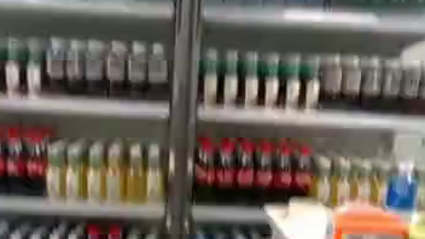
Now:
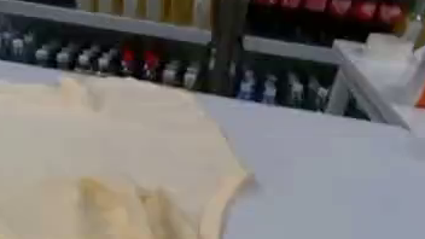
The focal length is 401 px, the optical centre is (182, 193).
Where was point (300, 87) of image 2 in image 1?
out of view
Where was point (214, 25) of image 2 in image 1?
[166, 202]
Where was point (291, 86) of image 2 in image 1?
out of view
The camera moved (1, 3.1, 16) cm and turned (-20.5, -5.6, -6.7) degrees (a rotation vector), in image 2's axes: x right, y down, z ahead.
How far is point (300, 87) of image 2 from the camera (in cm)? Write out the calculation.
Same point in image 1: out of view, so can't triangulate
Estimated depth ≈ 126.9 cm
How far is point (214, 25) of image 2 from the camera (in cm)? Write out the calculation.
Same point in image 1: (166, 202)
Lens distortion: small
With the camera's turn undone = (166, 202) rotated by (20.5, 5.6, 6.7) degrees = (214, 54)
Parallax in y = 54 − 25 = 29 px
Pixels from centre = 54 − 193 = -139 px
Depth = (focal length × move down − pixels from centre × move ahead) ÷ parallax = (401 × 3.1 − (-139) × 16) ÷ 29 = (1243.1 − (-2224)) ÷ 29 = 3467.1 ÷ 29 = 119.6 cm
